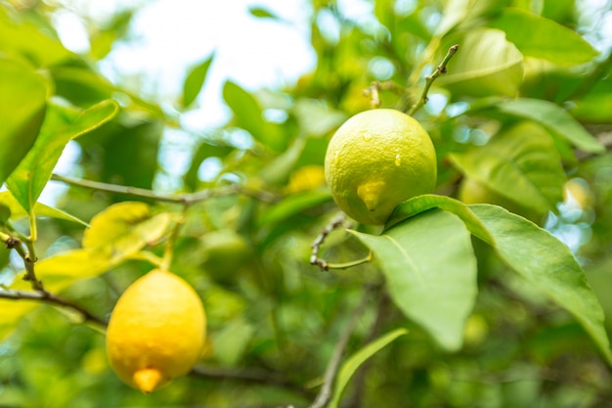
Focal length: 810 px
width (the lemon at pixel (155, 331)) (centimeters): 7
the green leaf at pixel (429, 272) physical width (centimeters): 4
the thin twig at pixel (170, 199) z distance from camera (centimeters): 64
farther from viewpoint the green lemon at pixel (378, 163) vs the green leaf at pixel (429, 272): green lemon
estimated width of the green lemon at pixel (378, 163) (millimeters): 66
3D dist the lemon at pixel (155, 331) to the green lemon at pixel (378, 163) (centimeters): 20
